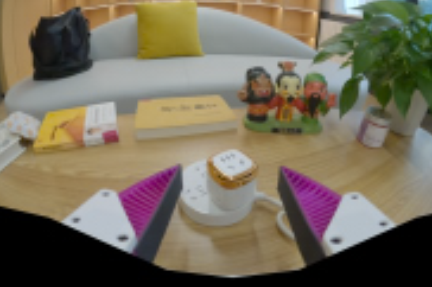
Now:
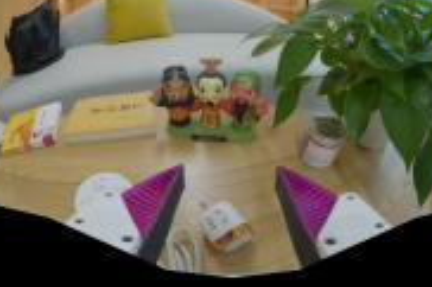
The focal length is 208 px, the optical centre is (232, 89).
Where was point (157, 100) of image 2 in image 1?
[245, 96]
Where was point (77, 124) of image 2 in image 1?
[149, 120]
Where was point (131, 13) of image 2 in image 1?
[164, 30]
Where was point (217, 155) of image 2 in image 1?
[297, 143]
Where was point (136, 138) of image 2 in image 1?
[217, 133]
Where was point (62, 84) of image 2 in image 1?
[100, 91]
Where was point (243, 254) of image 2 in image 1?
hidden
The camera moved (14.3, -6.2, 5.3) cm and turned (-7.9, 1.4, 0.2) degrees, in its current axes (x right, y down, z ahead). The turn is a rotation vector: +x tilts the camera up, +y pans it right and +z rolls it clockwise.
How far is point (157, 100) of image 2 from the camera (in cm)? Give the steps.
Match in image 1: (245, 96)
Lens distortion: small
Corrected for the turn = (245, 96) rotated by (7.9, -1.4, -0.2) degrees = (240, 67)
Shift in x = 240 - 157 = 83 px
Pixels from centre = 240 - 232 = 8 px
Depth = (focal length * move right - pixels from centre * move ahead) / shift = (208 * 14.3 - 8 * 5.3) / 83 = (2974.4 - 42.4) / 83 = 2932 / 83 = 35.3 cm
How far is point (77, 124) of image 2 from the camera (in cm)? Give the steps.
Match in image 1: (149, 120)
Lens distortion: too large to triangulate
Depth: about 32.5 cm
